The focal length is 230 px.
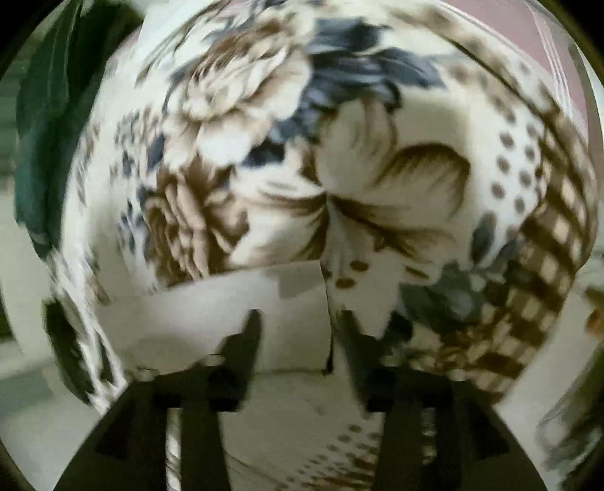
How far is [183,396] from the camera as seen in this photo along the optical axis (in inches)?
2.19

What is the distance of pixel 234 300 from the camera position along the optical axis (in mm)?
149

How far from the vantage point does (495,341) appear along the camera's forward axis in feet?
0.374

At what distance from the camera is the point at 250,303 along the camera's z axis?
0.148 meters

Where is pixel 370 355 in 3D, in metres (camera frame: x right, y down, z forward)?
(0.027, 0.039, 0.082)

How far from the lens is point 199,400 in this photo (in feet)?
0.183

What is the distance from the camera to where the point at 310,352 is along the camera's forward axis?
0.479 feet

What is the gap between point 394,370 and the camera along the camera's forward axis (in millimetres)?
72

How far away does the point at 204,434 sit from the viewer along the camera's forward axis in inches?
1.70

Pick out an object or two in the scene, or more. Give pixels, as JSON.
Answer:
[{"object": "dark green cloth", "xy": [49, 132]}]
